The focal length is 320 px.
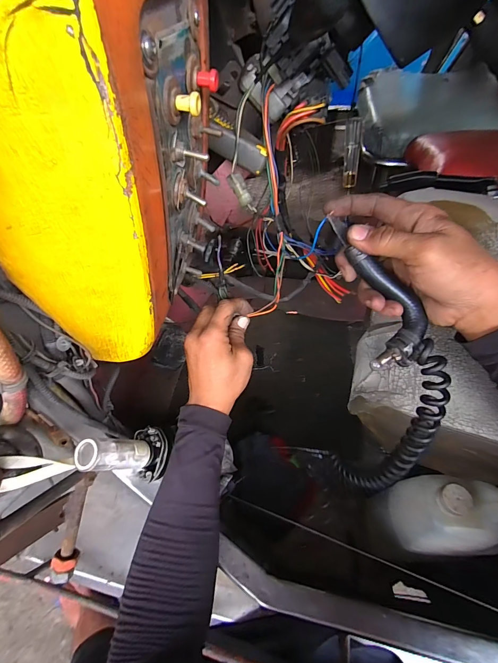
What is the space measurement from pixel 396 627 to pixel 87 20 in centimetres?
50.2

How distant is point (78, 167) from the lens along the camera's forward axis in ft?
0.556

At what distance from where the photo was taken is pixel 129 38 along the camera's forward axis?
147mm

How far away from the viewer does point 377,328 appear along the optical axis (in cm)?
42.6

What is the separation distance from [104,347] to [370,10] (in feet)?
1.201

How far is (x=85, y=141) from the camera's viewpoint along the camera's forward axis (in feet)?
0.520

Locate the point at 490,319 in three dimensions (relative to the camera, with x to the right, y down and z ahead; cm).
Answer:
(18.7, -1.0, 24.6)

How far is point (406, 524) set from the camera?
0.406 metres

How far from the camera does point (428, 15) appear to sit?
246 millimetres

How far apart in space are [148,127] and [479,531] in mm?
482

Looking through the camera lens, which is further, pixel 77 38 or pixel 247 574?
pixel 247 574

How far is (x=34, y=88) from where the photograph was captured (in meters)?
0.143

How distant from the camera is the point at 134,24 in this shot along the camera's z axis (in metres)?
0.148

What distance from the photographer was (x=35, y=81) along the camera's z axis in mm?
141

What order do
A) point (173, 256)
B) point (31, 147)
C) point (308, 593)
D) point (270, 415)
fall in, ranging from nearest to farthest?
point (31, 147) → point (173, 256) → point (308, 593) → point (270, 415)

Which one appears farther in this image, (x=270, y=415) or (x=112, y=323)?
(x=270, y=415)

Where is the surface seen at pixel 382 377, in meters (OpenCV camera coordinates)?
(0.157, 0.055, 0.373)

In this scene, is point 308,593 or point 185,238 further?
point 308,593

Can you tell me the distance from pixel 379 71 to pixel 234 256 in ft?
2.773

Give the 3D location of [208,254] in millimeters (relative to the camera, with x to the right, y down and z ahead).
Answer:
(-42, -80, 329)

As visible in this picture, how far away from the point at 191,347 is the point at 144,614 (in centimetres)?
24.5

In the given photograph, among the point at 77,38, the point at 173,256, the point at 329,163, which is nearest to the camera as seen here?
the point at 77,38
